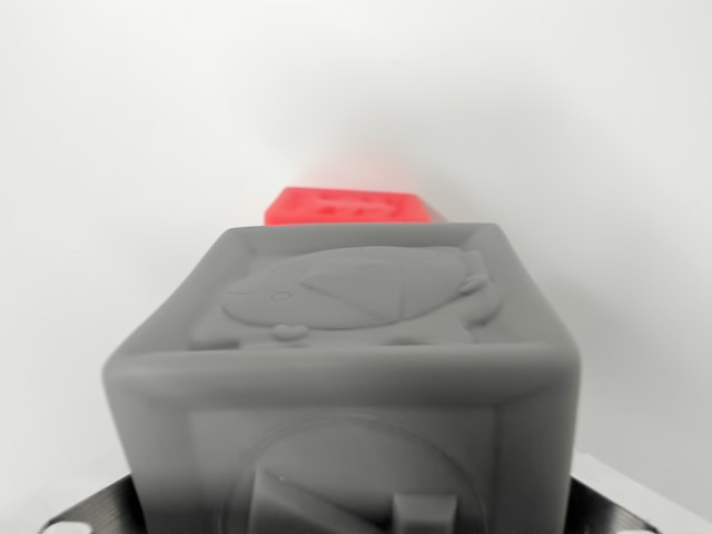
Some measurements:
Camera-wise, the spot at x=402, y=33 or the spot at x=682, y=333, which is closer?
That's the spot at x=402, y=33.
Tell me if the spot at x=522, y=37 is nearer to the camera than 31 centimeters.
Yep.
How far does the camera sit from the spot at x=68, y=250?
Roughly 23.1 centimeters.
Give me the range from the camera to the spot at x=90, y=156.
Around 22.0 centimeters.
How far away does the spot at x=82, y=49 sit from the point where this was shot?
Around 20.9 centimeters.
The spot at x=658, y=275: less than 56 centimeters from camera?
Yep.
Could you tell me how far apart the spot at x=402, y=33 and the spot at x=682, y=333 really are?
About 16.9 centimeters apart.
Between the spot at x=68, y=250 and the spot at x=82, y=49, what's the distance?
That's roughly 7.8 centimeters.
